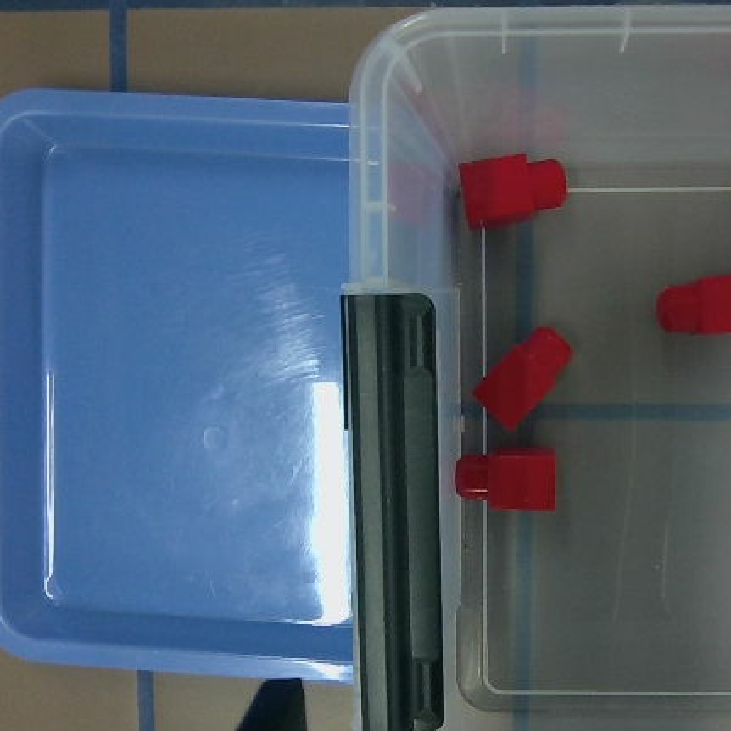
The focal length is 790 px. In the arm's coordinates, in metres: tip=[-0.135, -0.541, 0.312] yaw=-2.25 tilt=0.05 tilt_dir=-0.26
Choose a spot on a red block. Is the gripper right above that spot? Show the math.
Red block: at (518, 382)
Spot straight below the gripper: (515, 479)
Offset right in the picture ≈ 0.002 m
Offset up in the picture ≈ 0.053 m
Picture right, in the arm's axes = (cos(yaw), sin(yaw)) = (cos(-2.25), sin(-2.25)) = (-0.628, -0.778)
Picture up, in the arm's axes = (-sin(yaw), cos(yaw)) = (0.778, -0.628)
Move = offset right × picture right + offset up × picture up = 0.002 × (-0.628, -0.778) + 0.053 × (0.778, -0.628) = (0.040, -0.035) m
Goal = tip + move = (-0.135, -0.541) + (0.040, -0.035) = (-0.095, -0.576) m
Distance to move = √(0.040² + (-0.035)²) = 0.053 m
Lined up (within 0.02 m)? 0.053 ≥ 0.02, so no
